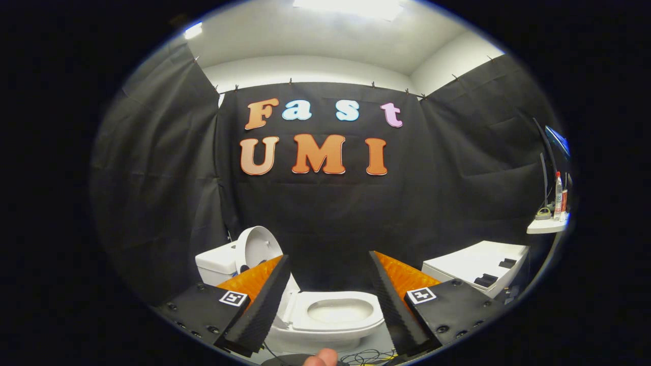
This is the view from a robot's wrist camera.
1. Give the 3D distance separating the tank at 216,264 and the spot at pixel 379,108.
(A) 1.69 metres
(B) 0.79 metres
(A)
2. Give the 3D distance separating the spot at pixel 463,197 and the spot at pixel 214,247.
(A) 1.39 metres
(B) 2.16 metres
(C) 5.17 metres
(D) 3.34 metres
(B)
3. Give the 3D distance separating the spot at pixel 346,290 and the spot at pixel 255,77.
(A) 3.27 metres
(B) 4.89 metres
(A)
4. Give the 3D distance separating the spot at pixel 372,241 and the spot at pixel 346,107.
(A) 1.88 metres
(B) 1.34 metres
(B)
